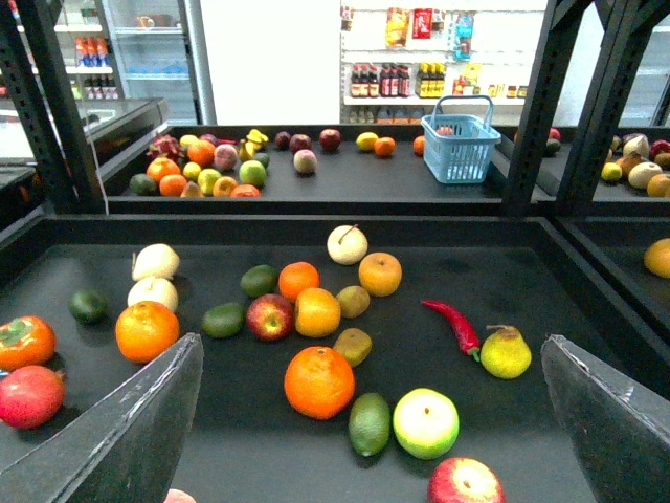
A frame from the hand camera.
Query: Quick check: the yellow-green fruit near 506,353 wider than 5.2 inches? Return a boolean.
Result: False
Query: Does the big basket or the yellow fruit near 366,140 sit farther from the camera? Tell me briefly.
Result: The yellow fruit, it's more distant.
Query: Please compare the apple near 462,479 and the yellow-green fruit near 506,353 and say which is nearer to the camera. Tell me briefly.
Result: The apple is nearer the lens.
